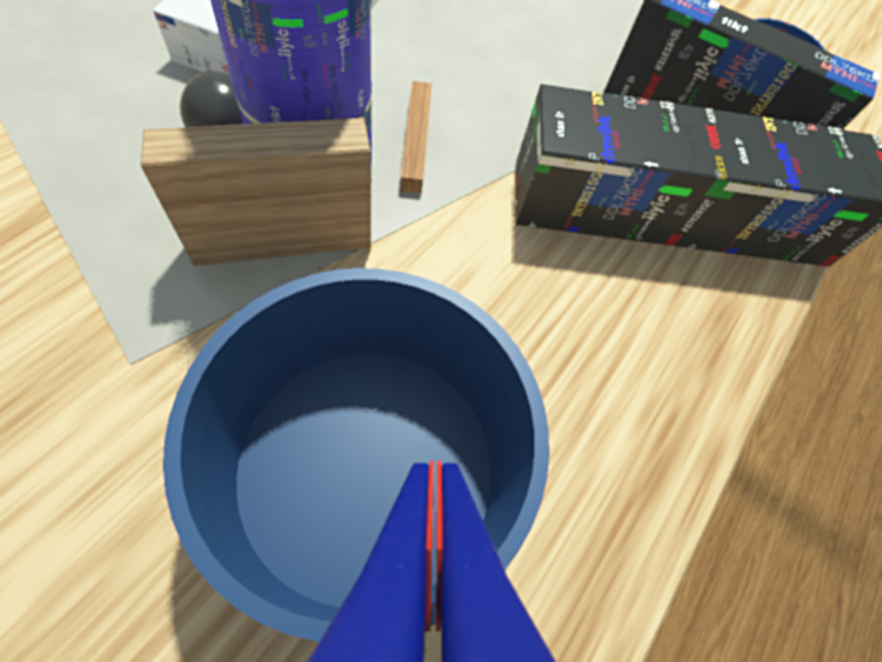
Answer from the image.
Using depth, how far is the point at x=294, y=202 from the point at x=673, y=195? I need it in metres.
0.177 m
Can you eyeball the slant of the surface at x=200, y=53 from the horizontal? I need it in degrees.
90 deg
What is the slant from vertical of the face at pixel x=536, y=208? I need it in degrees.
0 deg
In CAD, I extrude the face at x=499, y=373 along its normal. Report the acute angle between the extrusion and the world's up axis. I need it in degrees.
88 deg
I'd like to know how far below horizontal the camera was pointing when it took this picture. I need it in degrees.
61 deg
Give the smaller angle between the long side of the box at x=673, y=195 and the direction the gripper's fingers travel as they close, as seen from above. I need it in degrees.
4 deg
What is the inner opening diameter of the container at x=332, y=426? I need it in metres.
0.106 m
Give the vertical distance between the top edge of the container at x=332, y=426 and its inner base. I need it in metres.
0.054 m
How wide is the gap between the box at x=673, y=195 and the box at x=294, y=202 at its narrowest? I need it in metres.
0.078 m
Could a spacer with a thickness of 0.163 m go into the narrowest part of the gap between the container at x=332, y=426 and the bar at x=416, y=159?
no
